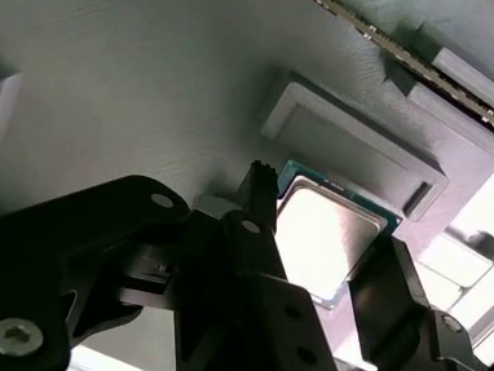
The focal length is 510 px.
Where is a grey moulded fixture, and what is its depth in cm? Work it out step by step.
Position in the image: (335, 140)
Endpoints: (271, 99), (432, 201)
Span in the image = sqrt((432 - 271)^2 + (201 - 99)^2) = 191 px
Actual span: about 5.9 cm
Depth = focal length * actual span / span in the image = 510 * 5.9 / 191 = 15.8 cm
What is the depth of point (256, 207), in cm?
13.7
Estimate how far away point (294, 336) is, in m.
0.086
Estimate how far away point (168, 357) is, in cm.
21.4
